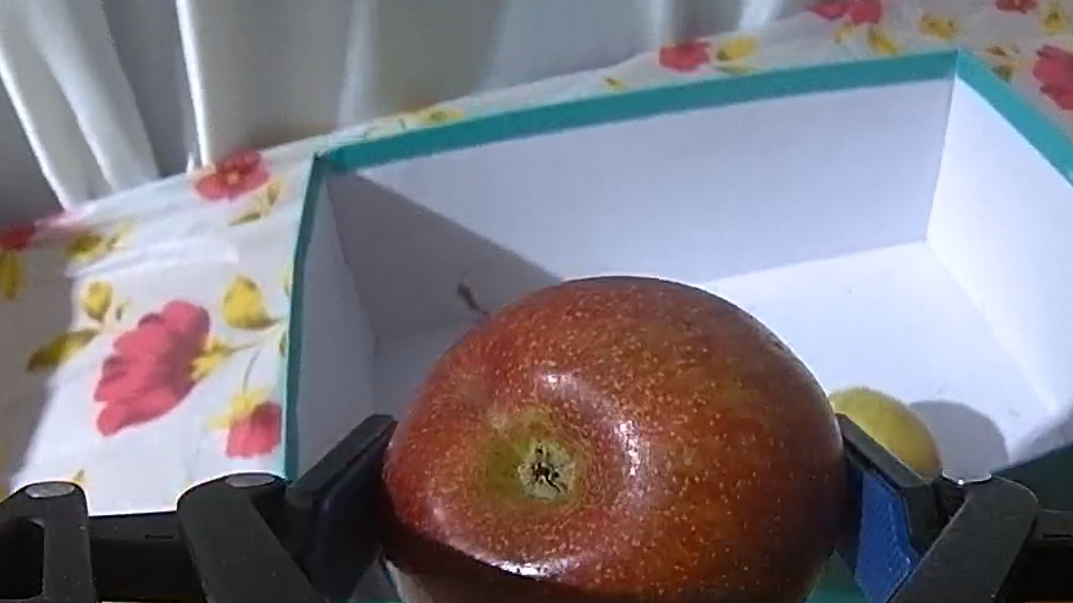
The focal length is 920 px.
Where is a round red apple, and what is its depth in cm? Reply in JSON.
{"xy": [617, 471], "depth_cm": 10.1}
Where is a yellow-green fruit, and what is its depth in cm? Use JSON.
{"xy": [895, 416], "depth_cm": 30.2}
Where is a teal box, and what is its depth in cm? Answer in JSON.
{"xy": [895, 213], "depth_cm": 42.8}
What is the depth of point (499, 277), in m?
0.407
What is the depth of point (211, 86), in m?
0.478
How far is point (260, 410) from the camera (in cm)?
38.2
